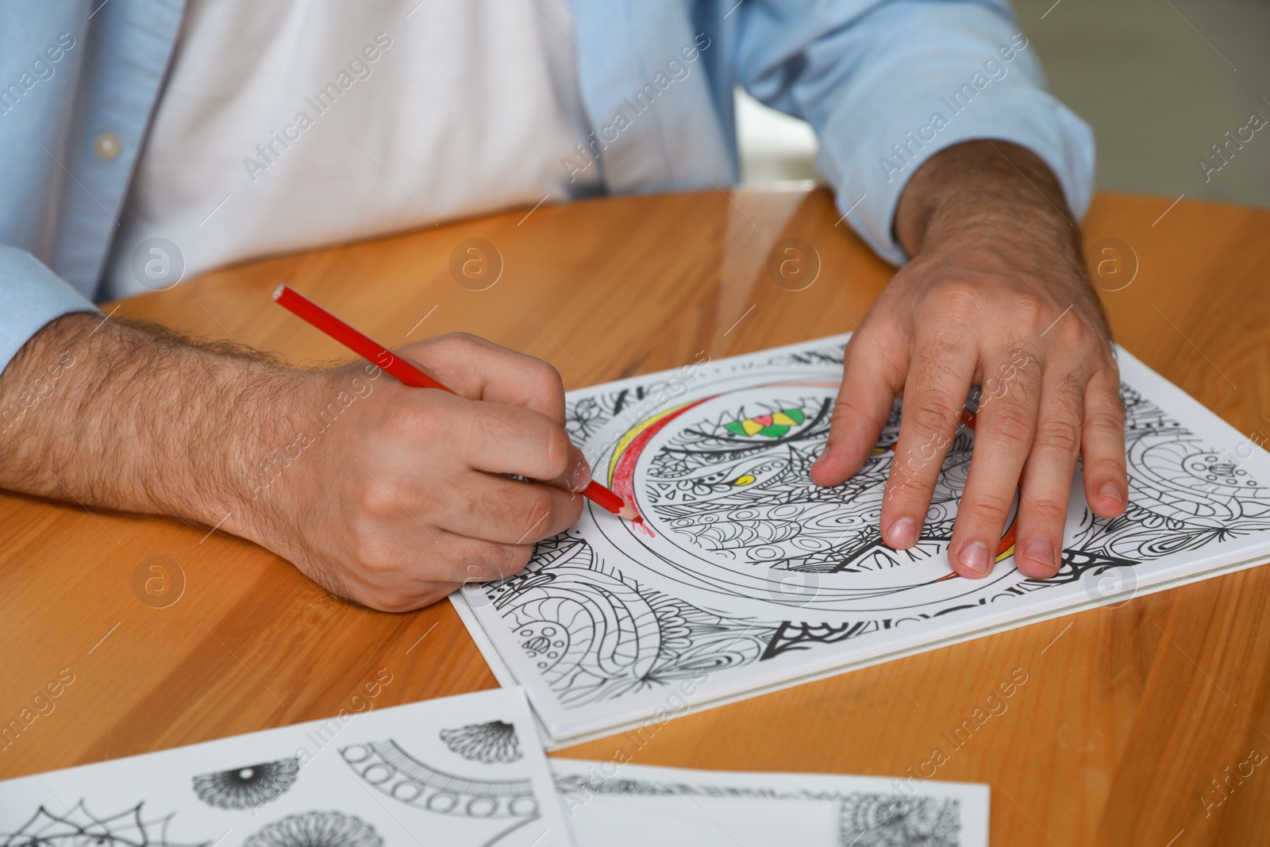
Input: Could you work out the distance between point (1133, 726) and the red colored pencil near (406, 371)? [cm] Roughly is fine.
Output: 26 centimetres
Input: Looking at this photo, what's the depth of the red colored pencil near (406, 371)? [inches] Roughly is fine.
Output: 19 inches
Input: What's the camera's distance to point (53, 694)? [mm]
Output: 459 millimetres
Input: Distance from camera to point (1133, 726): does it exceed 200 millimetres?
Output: yep
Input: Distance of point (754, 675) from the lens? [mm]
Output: 452 millimetres
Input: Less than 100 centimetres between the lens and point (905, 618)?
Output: yep
